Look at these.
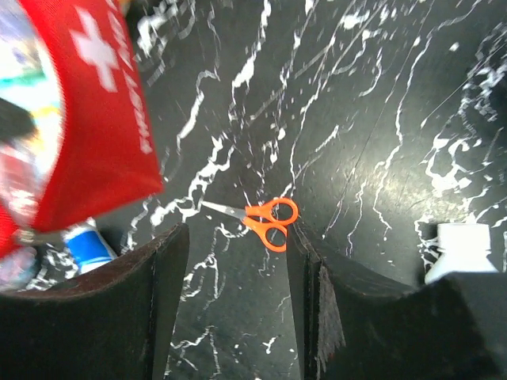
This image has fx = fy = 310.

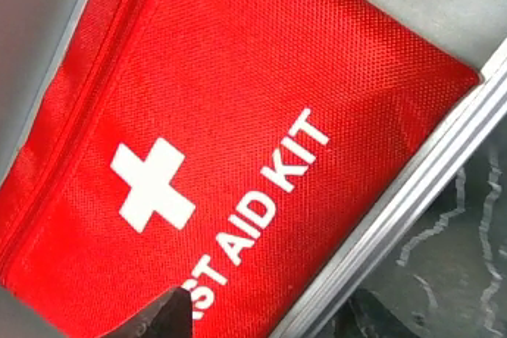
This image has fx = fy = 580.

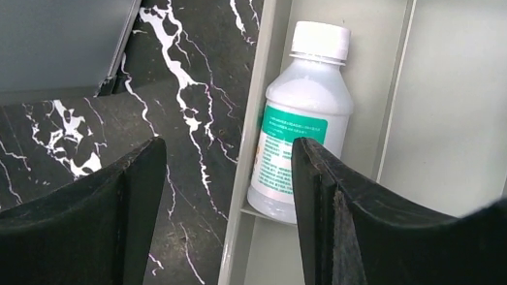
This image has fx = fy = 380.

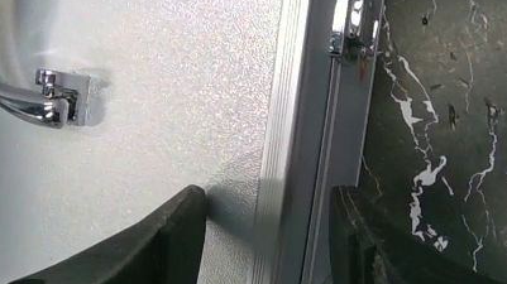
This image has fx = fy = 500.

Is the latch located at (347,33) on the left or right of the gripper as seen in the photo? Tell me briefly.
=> Going by the photo, right.
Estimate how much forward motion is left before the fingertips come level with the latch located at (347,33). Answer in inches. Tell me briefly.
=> The latch located at (347,33): 1.8 in.
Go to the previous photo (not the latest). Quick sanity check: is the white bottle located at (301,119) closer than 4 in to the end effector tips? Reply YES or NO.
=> YES.
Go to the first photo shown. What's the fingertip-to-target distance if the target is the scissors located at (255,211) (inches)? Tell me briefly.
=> Around 5.1 in to the scissors located at (255,211).
